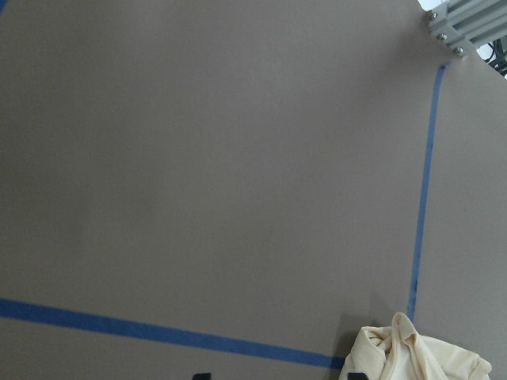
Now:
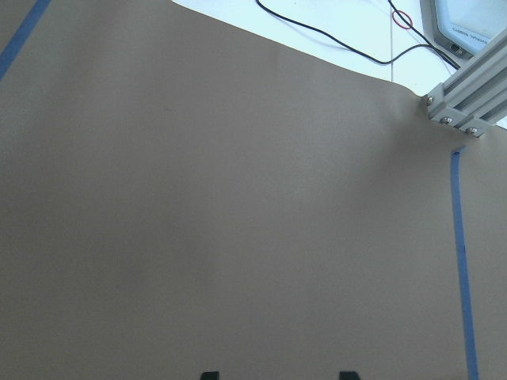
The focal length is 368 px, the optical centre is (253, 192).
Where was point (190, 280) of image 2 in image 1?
[213, 59]
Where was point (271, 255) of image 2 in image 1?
[281, 59]
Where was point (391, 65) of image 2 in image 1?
out of view
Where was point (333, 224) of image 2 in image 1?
[334, 49]
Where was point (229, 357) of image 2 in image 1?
[239, 129]
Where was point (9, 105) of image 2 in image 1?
out of view
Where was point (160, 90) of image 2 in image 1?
out of view
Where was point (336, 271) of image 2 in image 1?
[329, 88]
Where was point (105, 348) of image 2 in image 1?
[140, 94]
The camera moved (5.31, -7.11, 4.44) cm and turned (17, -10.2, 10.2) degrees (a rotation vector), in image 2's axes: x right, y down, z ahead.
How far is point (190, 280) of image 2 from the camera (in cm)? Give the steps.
Match in image 1: (213, 59)
Lens distortion: small
With the camera's turn undone = (213, 59) rotated by (-17, 10.2, -10.2) degrees = (267, 177)
Disparity in y = 177 − 280 = -103 px
Pixels from centre = 177 − 192 = -15 px
Depth = (focal length × move down − pixels from centre × move ahead) ÷ disparity = (368 × (-7.11) − (-15) × 4.44) ÷ (-103) = (-2616.48 − (-66.6)) ÷ (-103) = -2549.88 ÷ (-103) = 24.8 cm
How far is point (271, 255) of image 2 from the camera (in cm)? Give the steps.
Match in image 1: (281, 59)
Lens distortion: small
With the camera's turn undone = (281, 59) rotated by (-17, 10.2, -10.2) degrees = (331, 163)
Disparity in y = 163 − 255 = -92 px
Pixels from centre = 163 − 192 = -29 px
Depth = (focal length × move down − pixels from centre × move ahead) ÷ disparity = (368 × (-7.11) − (-29) × 4.44) ÷ (-92) = (-2616.48 − (-128.76)) ÷ (-92) = -2487.72 ÷ (-92) = 27.0 cm
